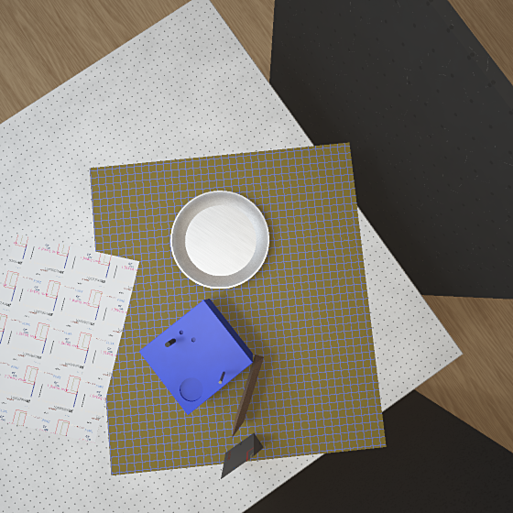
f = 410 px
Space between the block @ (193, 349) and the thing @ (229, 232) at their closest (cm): 2
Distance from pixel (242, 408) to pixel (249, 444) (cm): 7
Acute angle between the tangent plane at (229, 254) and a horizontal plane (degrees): 0
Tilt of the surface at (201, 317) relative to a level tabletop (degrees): 0
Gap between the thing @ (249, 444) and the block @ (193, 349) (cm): 9
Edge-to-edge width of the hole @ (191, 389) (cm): 3
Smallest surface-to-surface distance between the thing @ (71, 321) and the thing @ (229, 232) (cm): 6
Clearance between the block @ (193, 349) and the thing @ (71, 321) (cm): 5
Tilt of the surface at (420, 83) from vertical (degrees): 0
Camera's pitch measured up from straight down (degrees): 4
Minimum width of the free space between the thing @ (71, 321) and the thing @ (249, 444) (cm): 21
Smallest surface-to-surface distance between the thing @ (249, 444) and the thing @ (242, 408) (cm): 2
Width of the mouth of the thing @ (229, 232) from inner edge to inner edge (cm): 15
